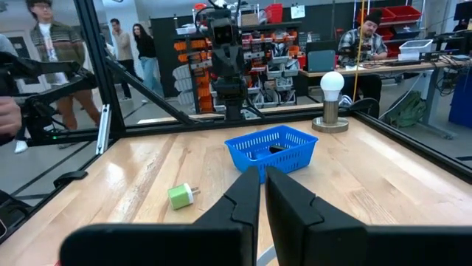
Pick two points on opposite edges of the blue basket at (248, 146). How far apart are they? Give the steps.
Actual size ≈ 16.6 cm
Edge pixels: (235, 164), (317, 139)
Size in pixels = sqrt((317 - 235)^2 + (164 - 139)^2) = 86 px
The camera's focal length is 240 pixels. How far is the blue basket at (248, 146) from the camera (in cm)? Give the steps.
Distance from the camera = focal length * actual size / size in pixels = 240 * 16.6 / 86 = 46.3 cm
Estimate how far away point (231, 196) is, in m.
0.072
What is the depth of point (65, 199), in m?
0.440
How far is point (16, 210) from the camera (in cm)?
39.0
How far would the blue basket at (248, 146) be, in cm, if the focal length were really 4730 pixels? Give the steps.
Distance from the camera = focal length * actual size / size in pixels = 4730 * 16.6 / 86 = 913.0 cm
